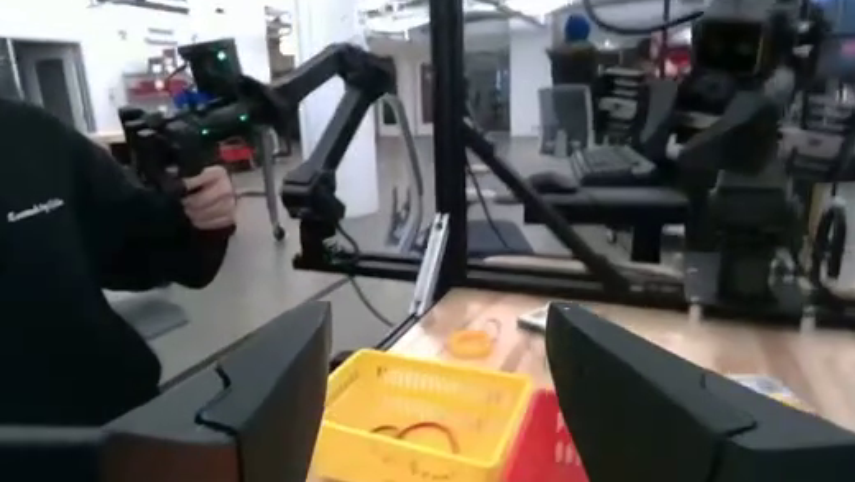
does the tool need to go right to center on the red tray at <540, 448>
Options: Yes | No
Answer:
Yes
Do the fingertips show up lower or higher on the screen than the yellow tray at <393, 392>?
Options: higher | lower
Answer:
higher
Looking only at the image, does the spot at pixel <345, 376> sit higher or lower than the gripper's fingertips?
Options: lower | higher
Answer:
lower
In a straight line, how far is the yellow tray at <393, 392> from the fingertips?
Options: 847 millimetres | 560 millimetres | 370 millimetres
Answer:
370 millimetres
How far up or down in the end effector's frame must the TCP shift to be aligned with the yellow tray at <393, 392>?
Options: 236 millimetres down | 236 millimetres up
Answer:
236 millimetres down
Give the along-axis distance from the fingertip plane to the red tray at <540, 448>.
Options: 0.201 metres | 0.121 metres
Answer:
0.201 metres
